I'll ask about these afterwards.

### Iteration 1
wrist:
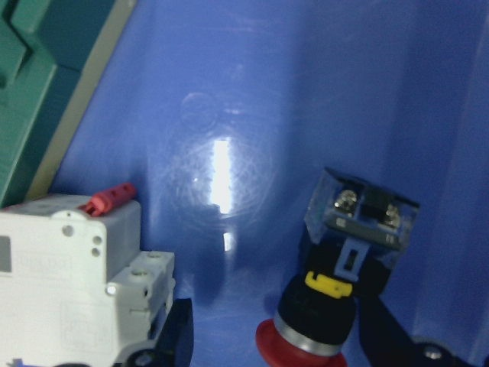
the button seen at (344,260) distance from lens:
4.7in

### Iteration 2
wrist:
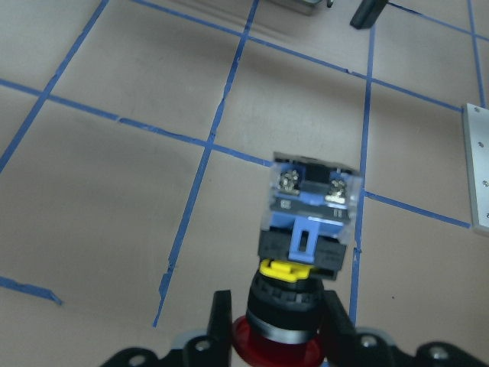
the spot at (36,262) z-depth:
15.7in
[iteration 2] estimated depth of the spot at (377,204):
20.9in
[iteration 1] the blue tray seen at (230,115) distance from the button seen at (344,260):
2.9in
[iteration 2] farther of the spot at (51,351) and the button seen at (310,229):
the spot at (51,351)
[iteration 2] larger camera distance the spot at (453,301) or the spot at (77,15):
the spot at (77,15)
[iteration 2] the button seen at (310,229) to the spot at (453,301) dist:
18.9in
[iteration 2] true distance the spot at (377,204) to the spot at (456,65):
15.7in
